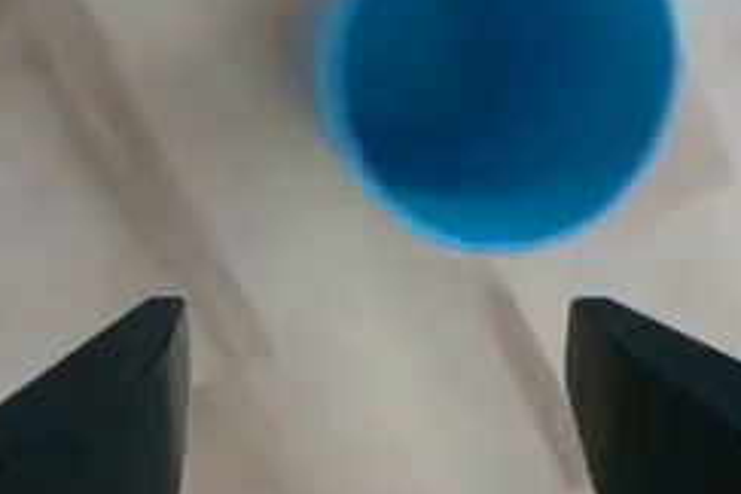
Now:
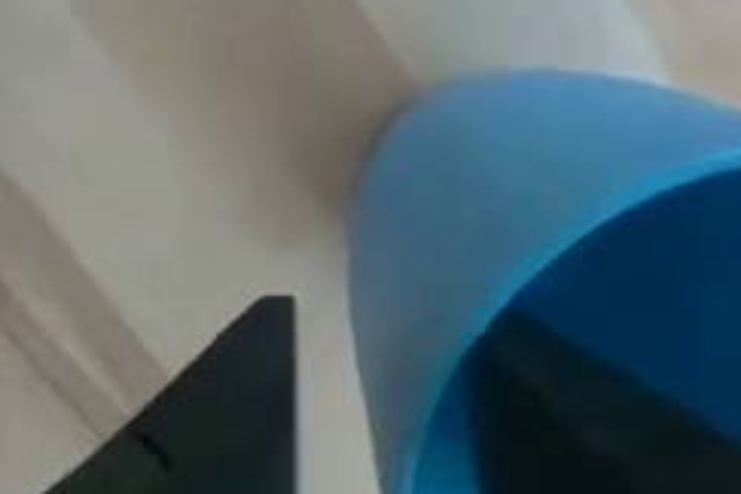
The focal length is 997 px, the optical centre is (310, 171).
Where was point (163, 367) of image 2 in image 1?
[156, 141]
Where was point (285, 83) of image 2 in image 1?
out of view
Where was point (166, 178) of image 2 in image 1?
[177, 6]
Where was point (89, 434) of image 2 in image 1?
[99, 184]
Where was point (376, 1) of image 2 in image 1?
out of view
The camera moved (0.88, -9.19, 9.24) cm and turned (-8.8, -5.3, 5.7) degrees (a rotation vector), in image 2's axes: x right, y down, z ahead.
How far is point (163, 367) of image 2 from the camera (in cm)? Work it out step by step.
Same point in image 1: (156, 141)
Lens distortion: small
With the camera's turn undone = (156, 141) rotated by (8.8, 5.3, -5.7) degrees = (238, -2)
Shift in y = -2 - 367 = -369 px
Pixels from centre = -2 - 171 = -173 px
Depth = (focal length * move down - pixels from centre * move ahead) / shift = (997 * (-9.19) - (-173) * 9.24) / (-369) = (-9162.43 - (-1598.52)) / (-369) = -7563.91 / (-369) = 20.5 cm
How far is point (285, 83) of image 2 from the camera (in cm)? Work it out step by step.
Same point in image 1: out of view, so can't triangulate
Depth ≈ 19.1 cm
